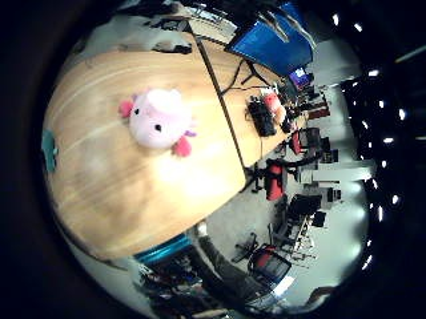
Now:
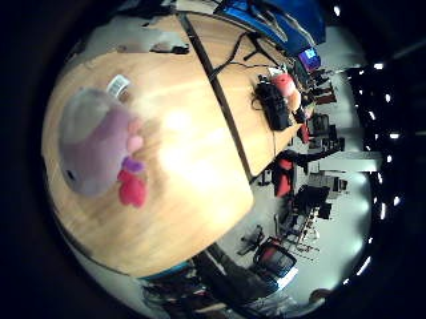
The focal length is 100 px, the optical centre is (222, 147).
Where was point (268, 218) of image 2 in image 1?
[262, 226]
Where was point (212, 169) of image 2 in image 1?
[219, 151]
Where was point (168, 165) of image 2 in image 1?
[196, 144]
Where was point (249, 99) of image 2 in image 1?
[243, 112]
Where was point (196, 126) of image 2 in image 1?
[212, 126]
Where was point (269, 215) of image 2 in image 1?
[263, 224]
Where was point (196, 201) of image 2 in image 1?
[209, 170]
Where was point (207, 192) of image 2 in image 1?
[215, 165]
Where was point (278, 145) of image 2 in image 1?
[266, 147]
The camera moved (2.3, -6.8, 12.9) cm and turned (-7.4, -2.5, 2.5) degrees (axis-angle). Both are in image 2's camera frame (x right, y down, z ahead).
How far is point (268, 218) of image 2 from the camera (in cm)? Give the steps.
In image 1: (262, 226)
Lens distortion: too large to triangulate
Depth by eye ≈ 163.8 cm
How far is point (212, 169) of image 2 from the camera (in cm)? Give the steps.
In image 1: (219, 151)
Lens distortion: small
With the camera's turn undone = (219, 151) rotated by (7.4, 2.5, -2.5) degrees = (223, 138)
Shift in y = 138 - 169 = -31 px
Pixels from centre = 138 - 147 = -9 px
Depth = (focal length * move down - pixels from centre * move ahead) / shift = (100 * (-6.8) - (-9) * 12.9) / (-31) = (-680 - (-116.1)) / (-31) = -563.9 / (-31) = 18.2 cm
